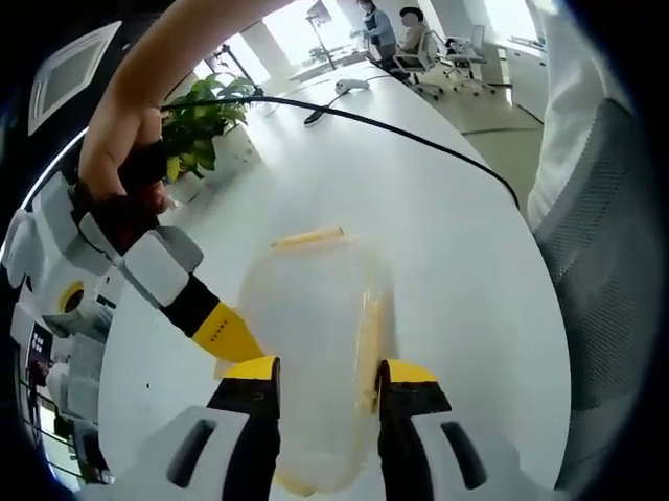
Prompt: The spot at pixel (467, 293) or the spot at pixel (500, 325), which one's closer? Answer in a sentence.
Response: The spot at pixel (500, 325) is the nearer one.

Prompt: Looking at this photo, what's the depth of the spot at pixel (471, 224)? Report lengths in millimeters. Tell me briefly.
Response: Depth: 194mm.

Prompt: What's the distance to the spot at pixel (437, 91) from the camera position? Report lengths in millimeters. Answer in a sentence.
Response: Its depth is about 2156mm.

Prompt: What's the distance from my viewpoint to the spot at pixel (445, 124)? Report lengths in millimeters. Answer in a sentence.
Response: I'd estimate 305mm.

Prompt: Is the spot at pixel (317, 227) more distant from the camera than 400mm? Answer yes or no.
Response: No

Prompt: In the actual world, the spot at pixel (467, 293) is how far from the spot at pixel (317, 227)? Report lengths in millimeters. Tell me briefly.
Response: Best guess: 197mm.

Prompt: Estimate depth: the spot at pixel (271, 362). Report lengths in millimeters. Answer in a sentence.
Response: It's 99mm away.

